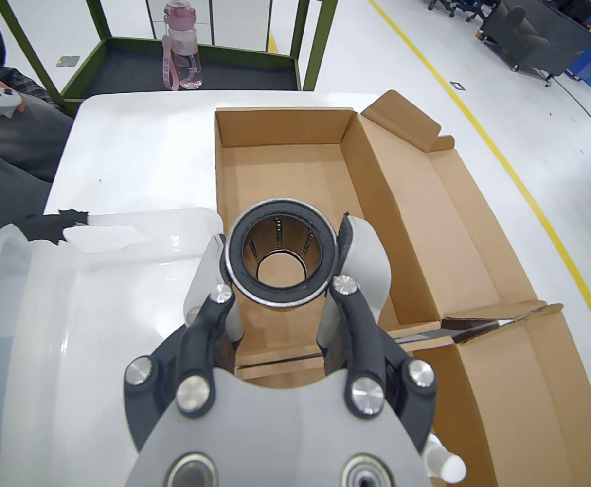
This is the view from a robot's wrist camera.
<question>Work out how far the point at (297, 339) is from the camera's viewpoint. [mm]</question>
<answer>Depth: 271 mm.</answer>
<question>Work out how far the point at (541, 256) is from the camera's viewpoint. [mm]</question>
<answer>Depth: 1196 mm.</answer>
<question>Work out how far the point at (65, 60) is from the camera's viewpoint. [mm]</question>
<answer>Depth: 1205 mm.</answer>
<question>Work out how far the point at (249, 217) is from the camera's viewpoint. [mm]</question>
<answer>Depth: 114 mm.</answer>
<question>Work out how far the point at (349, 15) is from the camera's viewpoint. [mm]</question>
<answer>Depth: 2078 mm.</answer>
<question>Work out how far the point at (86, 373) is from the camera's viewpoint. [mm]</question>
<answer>Depth: 230 mm.</answer>
